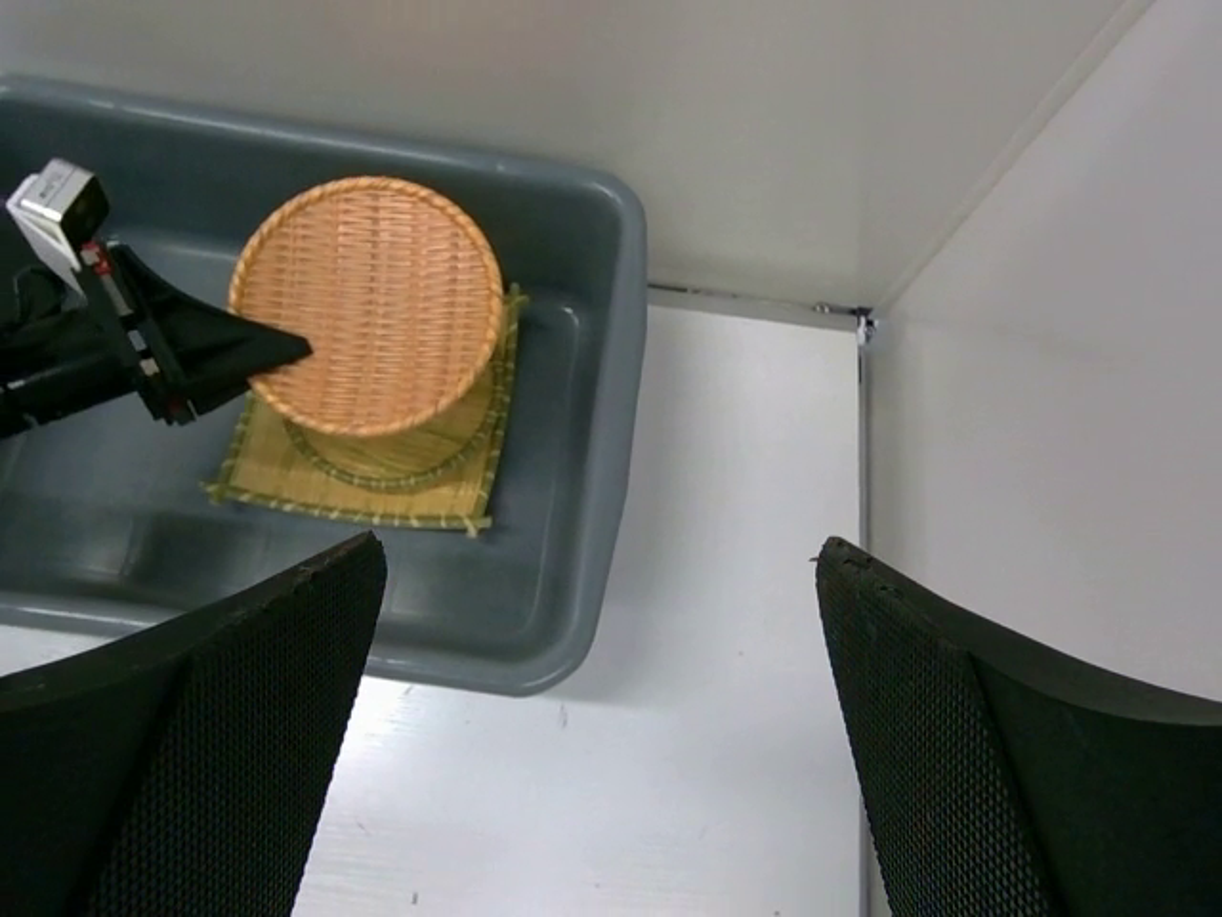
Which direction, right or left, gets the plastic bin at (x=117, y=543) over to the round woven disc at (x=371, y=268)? right
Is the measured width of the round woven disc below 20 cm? yes
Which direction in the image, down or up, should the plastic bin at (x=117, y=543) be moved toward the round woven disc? up
